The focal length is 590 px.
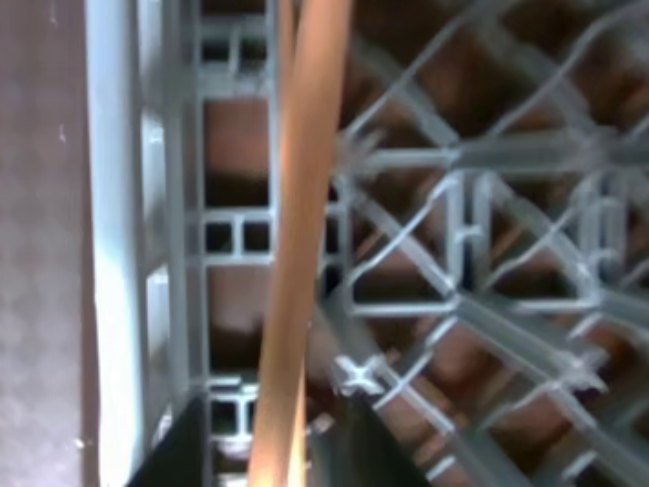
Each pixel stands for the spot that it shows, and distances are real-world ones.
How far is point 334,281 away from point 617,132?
0.12m

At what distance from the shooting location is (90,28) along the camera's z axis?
11.9cm

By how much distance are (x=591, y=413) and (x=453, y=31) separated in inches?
6.08

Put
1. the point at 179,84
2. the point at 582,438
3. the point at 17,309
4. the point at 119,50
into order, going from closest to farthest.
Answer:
the point at 119,50 → the point at 179,84 → the point at 17,309 → the point at 582,438

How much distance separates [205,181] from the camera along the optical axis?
0.706 feet

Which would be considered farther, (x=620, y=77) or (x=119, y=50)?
(x=620, y=77)

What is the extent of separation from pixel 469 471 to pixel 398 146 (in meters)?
0.11

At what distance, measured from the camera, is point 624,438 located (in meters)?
0.23

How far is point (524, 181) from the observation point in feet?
0.73

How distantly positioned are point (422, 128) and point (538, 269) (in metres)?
0.07

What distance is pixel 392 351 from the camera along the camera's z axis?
0.753 feet

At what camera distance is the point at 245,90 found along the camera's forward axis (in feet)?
0.68

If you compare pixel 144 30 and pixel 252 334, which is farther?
pixel 252 334

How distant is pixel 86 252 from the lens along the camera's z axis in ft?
0.71

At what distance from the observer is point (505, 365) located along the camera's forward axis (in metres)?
0.24

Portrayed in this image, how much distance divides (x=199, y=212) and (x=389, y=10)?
10.0 cm

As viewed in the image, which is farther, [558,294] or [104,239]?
[558,294]

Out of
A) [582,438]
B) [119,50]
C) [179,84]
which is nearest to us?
[119,50]

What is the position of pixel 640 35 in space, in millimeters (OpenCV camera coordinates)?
(113, -75, 222)

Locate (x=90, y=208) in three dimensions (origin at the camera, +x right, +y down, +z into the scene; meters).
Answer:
(-0.086, -0.013, 0.210)

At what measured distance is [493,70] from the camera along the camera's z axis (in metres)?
0.22

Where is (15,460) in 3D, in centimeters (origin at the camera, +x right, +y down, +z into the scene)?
(-12.2, 8.6, 22.3)

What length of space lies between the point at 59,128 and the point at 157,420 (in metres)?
0.12
